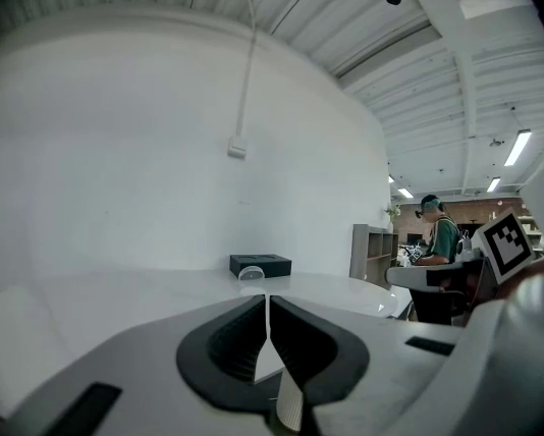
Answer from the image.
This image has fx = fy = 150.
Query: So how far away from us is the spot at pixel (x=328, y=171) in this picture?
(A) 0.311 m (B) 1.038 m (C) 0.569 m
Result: B
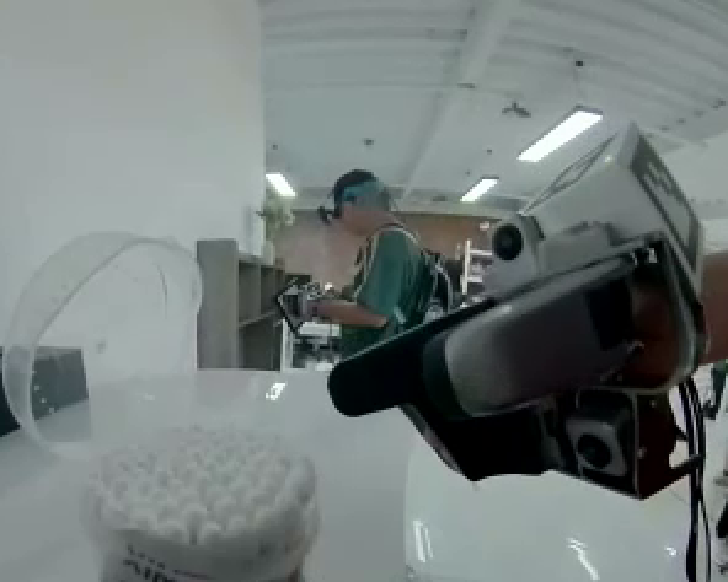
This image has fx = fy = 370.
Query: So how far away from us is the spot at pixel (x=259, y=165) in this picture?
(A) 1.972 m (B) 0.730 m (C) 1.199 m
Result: A
